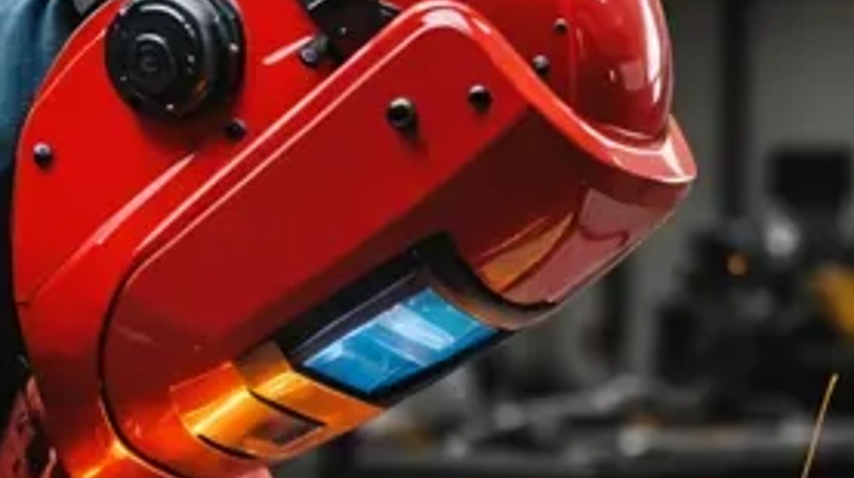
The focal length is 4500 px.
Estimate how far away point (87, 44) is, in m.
2.031
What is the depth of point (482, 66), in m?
1.958
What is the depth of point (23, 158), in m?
2.037
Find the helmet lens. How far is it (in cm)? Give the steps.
Position in the image: (393, 343)
Opposite edges: (297, 368), (494, 328)
Size in pixels = sqrt((494 - 297)^2 + (368 - 328)^2) = 201 px
Actual size: about 9.2 cm
Depth = focal length * actual size / size in pixels = 4500 * 9.2 / 201 = 206.0 cm
